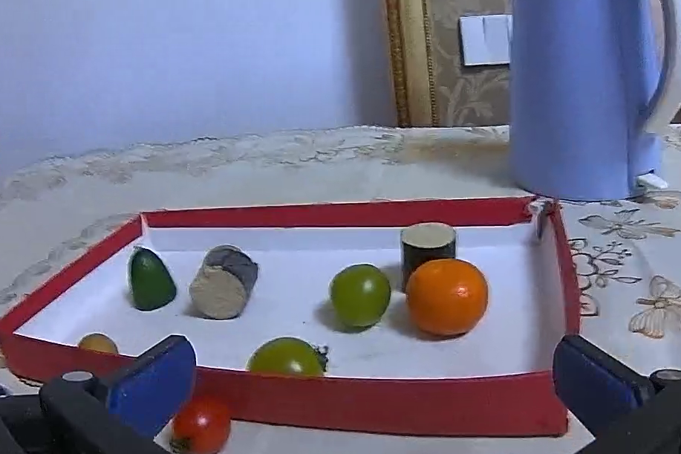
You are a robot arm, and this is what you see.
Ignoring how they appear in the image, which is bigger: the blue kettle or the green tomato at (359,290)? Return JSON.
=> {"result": "blue kettle"}
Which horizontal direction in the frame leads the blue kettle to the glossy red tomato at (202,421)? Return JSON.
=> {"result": "left"}
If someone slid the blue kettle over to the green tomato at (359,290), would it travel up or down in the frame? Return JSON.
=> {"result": "down"}
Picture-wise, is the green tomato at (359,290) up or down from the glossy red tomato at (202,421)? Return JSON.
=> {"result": "up"}
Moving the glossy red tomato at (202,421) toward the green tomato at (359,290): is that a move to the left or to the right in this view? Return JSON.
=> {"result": "right"}
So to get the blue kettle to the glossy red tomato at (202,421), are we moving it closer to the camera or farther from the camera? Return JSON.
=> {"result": "closer"}
